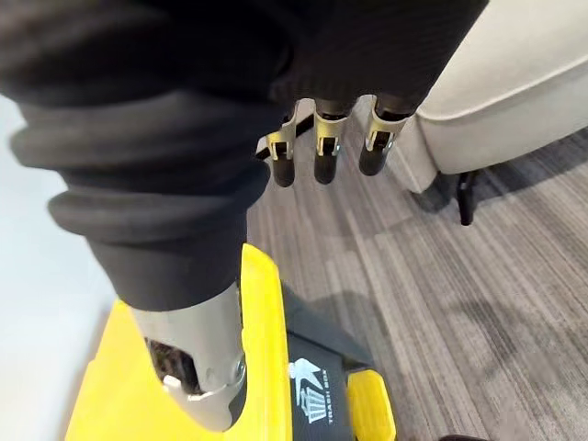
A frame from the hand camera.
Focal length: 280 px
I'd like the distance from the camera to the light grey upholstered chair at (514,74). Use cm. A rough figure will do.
I'd say 34 cm.
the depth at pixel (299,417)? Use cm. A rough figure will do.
Pixel (299,417) sits about 30 cm away.
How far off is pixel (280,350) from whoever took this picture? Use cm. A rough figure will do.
Pixel (280,350) sits about 26 cm away.
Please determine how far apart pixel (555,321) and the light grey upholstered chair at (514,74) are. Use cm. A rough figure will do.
~40 cm
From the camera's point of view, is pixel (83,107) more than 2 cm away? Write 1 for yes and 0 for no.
1
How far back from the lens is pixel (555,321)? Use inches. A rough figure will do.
I'd estimate 18 in.
